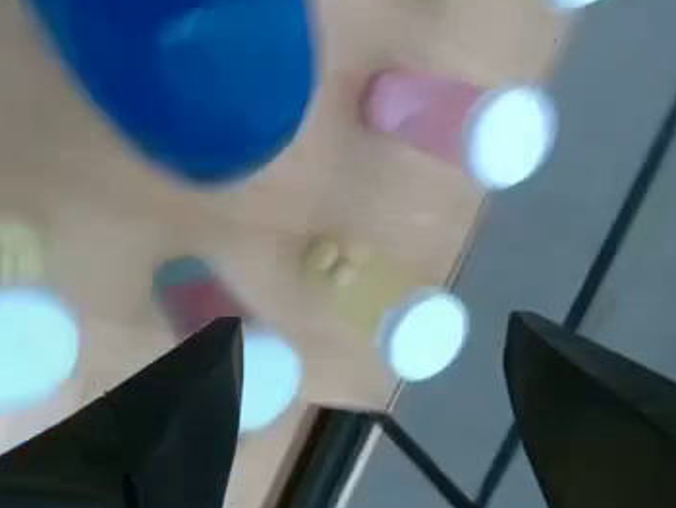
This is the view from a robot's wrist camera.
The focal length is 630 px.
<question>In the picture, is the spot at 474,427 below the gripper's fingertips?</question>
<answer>yes</answer>
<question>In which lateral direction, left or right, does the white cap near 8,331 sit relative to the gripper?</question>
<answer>left</answer>
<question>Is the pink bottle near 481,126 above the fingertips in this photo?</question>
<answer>yes</answer>
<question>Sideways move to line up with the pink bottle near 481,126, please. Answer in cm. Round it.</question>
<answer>3 centimetres right</answer>
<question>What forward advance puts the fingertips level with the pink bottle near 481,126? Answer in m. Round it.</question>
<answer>0.06 metres</answer>
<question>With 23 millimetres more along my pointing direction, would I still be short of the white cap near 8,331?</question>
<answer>no</answer>
